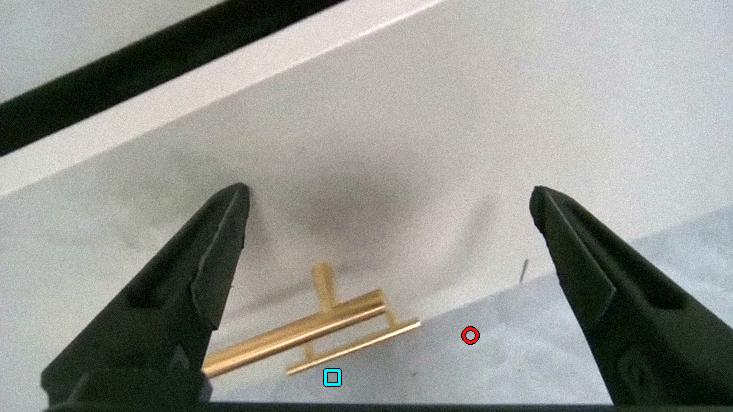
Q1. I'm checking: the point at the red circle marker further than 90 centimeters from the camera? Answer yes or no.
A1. no

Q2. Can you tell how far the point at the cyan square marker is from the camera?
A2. about 64.1 centimeters

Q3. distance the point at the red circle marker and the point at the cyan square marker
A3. about 24.4 centimeters

